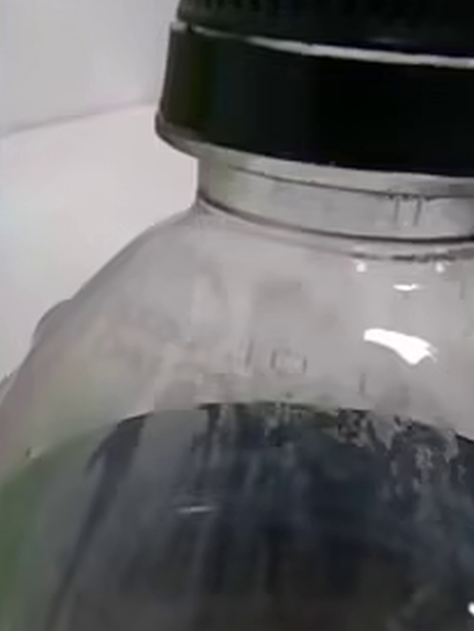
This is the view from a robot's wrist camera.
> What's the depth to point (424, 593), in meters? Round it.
0.06 meters.
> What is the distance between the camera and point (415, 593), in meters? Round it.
0.06 meters.
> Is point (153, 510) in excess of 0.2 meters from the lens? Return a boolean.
False
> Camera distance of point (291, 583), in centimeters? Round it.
6 centimeters.
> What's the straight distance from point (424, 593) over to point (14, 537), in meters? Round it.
0.03 meters.
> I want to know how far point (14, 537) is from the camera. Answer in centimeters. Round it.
7 centimeters.
